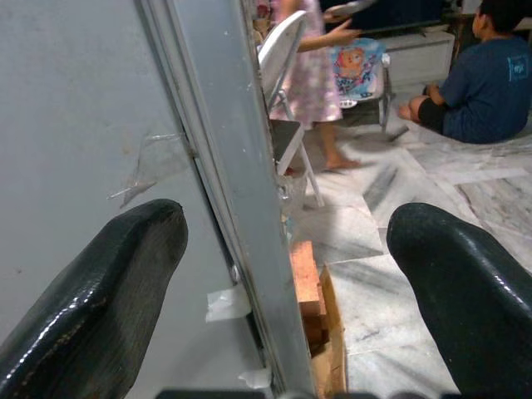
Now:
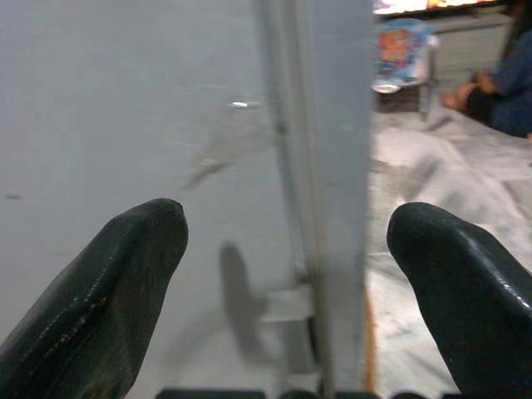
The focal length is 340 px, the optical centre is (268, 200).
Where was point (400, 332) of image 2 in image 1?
[368, 334]
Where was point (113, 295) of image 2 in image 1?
on the gripper
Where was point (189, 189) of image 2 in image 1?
hidden
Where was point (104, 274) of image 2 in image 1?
on the gripper
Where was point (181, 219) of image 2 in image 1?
on the gripper
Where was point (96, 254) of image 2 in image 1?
on the gripper
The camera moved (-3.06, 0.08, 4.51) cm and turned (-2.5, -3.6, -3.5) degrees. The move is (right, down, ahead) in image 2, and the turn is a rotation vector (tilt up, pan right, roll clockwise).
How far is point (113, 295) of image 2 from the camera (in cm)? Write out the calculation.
Match in image 1: it moves with the camera, so can't triangulate
Depth by eye ≈ 6.3 cm
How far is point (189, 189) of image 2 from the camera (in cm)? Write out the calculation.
Match in image 1: hidden, so can't triangulate
Depth by eye ≈ 18.3 cm
